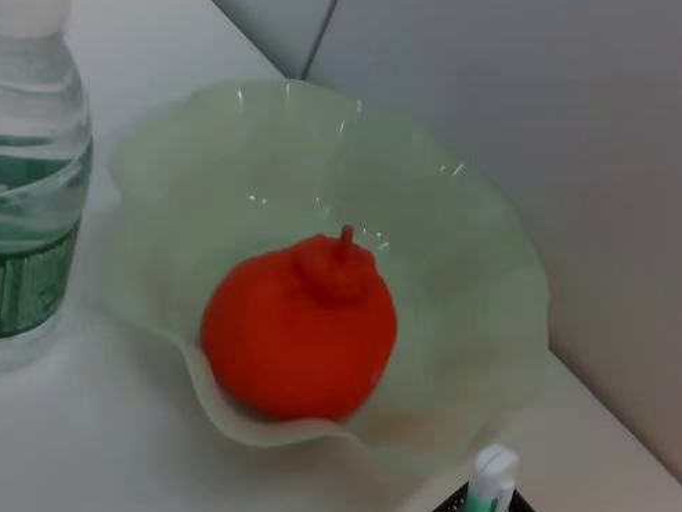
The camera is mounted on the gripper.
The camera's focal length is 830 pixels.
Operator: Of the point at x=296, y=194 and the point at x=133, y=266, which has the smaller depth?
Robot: The nearer one is the point at x=133, y=266.
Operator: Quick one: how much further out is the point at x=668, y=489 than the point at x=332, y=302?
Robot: My estimate is 8.7 centimetres.
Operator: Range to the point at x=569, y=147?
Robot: Maybe 43.2 centimetres.
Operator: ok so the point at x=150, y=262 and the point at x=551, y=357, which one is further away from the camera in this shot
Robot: The point at x=551, y=357 is more distant.
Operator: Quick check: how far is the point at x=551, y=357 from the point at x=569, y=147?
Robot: Around 11.7 centimetres.
